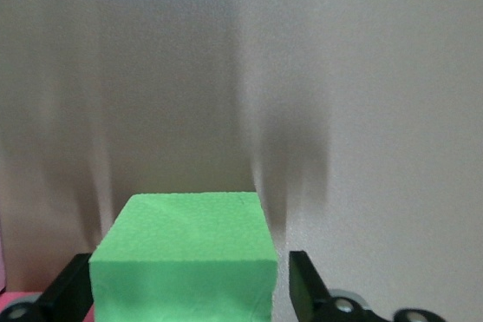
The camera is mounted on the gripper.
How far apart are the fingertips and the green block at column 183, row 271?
0.059 metres

